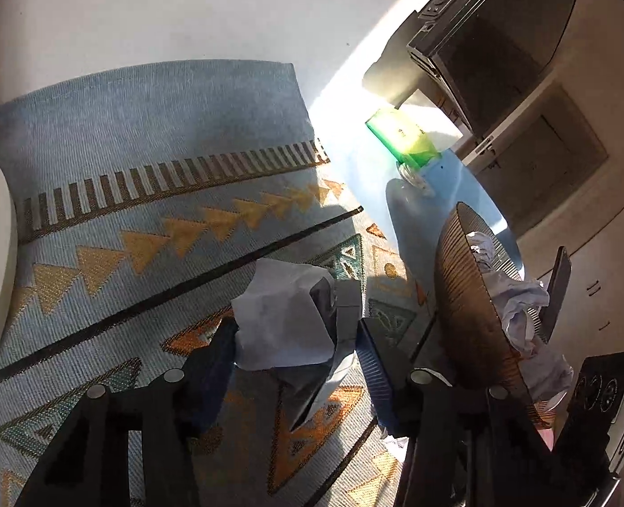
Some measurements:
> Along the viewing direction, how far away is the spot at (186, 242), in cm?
13.6 centimeters
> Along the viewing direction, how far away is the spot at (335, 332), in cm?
10.9 centimeters
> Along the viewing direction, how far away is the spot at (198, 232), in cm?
14.4 centimeters
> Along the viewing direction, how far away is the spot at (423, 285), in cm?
25.5 centimeters
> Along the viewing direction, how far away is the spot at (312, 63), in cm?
25.5 centimeters
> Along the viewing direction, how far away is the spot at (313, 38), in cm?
22.1 centimeters
